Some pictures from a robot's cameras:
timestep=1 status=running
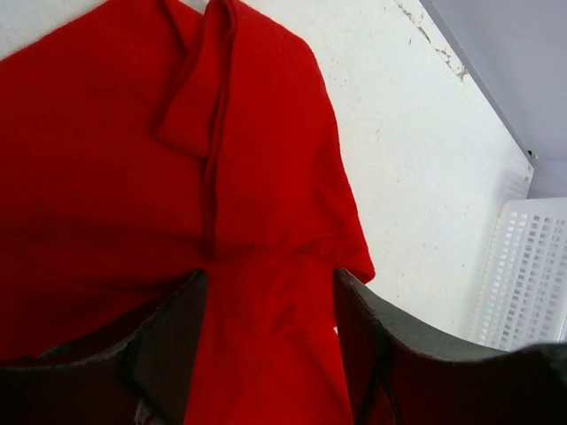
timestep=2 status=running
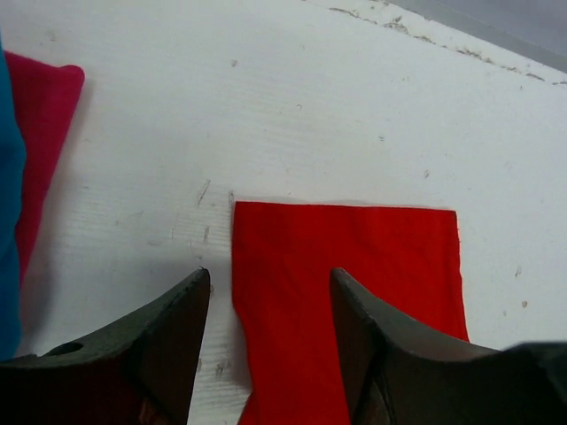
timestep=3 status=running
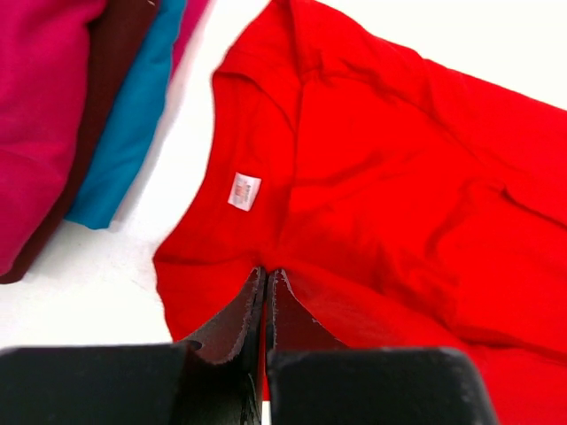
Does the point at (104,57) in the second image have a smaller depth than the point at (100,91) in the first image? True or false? false
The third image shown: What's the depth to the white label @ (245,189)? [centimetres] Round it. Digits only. 26
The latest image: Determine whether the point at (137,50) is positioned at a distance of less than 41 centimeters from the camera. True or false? true
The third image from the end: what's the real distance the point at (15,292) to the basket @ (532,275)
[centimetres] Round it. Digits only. 55
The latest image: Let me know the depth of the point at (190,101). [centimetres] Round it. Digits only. 27
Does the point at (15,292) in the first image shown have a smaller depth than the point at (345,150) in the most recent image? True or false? true
